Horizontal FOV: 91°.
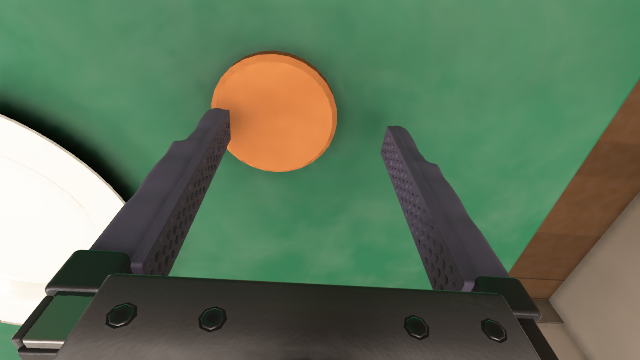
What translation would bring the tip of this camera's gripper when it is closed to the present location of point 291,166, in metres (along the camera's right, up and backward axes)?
(-0.012, -0.017, -0.030)

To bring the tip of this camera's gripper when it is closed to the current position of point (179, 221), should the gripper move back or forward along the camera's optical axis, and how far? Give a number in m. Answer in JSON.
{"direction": "back", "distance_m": 0.068}

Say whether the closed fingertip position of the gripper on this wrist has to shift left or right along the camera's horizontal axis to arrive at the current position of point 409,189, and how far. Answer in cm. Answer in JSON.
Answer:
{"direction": "right", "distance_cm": 4.2}

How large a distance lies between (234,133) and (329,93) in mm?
59

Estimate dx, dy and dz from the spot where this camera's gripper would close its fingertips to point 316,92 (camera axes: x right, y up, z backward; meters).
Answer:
(0.004, 0.022, -0.004)

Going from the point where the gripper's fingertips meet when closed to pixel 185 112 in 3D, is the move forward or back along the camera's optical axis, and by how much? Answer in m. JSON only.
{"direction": "forward", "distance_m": 0.020}

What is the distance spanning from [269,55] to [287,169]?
0.223ft

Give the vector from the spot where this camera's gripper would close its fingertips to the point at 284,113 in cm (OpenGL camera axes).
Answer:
(-1.4, 1.2, -1.0)

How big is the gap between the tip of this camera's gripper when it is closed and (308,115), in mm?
16

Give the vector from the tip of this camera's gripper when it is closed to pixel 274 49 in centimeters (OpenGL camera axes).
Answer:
(-1.8, 4.4, -0.2)

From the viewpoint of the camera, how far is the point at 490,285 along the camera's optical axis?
0.08m

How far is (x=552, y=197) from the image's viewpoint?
0.756 feet

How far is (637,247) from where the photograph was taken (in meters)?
1.17

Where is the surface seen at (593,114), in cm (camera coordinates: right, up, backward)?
(16.9, 4.0, -19.4)

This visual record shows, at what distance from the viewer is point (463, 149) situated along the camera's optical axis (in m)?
0.21

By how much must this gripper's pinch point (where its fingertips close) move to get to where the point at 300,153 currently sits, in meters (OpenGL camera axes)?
(-0.006, -0.009, -0.025)

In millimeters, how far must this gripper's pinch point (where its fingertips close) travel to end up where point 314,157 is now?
29

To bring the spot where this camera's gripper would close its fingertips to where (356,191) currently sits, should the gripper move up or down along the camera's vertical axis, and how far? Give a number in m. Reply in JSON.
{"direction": "down", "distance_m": 0.033}

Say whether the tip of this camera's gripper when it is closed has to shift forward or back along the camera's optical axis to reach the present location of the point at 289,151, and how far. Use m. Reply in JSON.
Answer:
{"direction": "forward", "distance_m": 0.024}

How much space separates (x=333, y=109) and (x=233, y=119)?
57 mm
